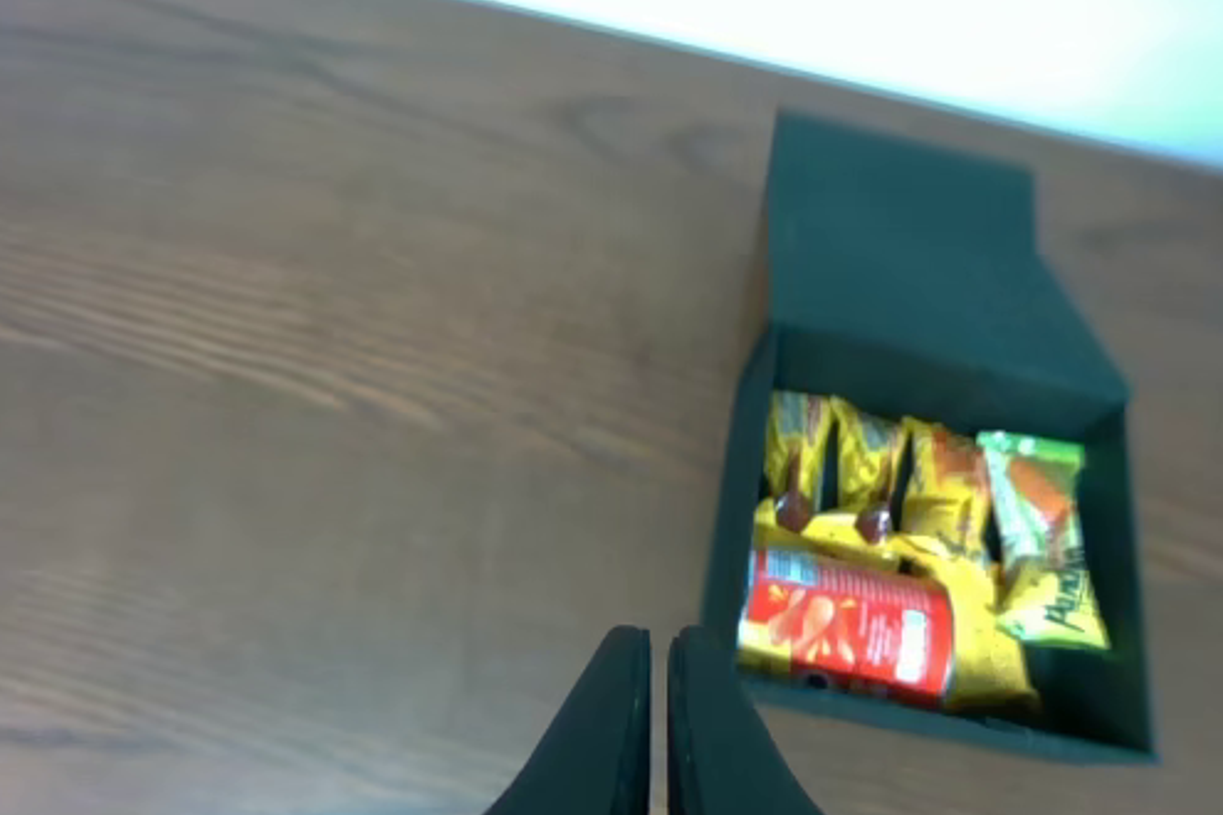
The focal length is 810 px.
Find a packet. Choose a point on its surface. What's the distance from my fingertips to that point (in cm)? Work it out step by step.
Where the fingertips would meet: at (647, 667), depth ~ 9.5 cm
Packet: at (1048, 616), depth ~ 38.8 cm
Ahead = object depth - fingertip depth = 38.8 - 9.5 = 29.3 cm
Right of the fingertips ~ 19.2 cm
Down from the fingertips ~ 7.9 cm
Distance = sqrt(ahead**2 + right**2 + down**2) = sqrt(29.3**2 + 19.2**2 + 7.9**2) = 35.9 cm
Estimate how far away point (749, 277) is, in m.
0.53
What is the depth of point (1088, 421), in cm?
44.5
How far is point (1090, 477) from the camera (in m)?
0.44
